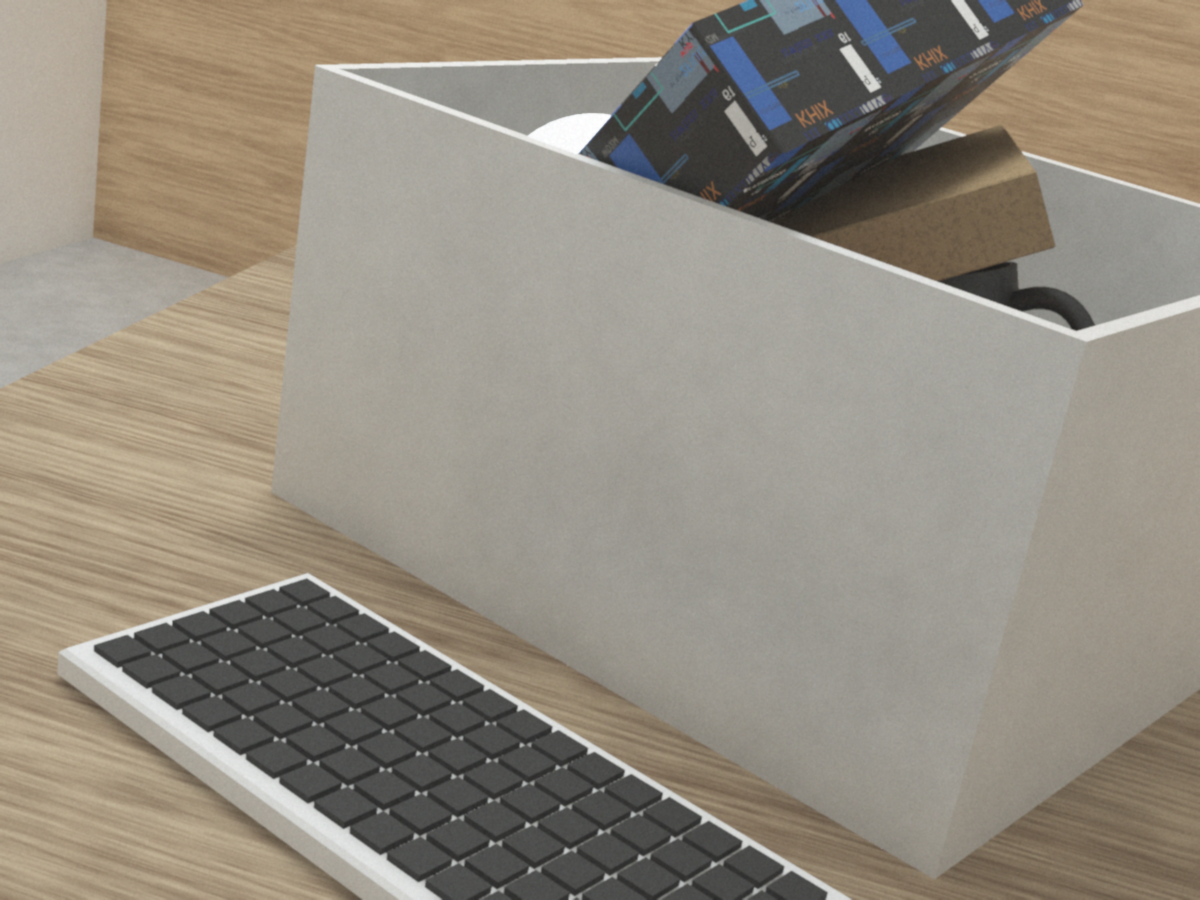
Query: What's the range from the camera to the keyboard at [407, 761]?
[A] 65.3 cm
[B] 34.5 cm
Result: A
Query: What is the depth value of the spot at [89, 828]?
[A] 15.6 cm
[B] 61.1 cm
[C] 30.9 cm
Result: B
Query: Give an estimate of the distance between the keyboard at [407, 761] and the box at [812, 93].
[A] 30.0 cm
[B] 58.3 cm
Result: A
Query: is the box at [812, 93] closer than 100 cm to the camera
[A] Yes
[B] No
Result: A
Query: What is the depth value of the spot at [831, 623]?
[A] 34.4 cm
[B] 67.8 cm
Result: B
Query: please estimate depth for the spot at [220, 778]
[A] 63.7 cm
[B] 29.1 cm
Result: A
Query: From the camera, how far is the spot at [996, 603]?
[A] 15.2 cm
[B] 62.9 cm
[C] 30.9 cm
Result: B
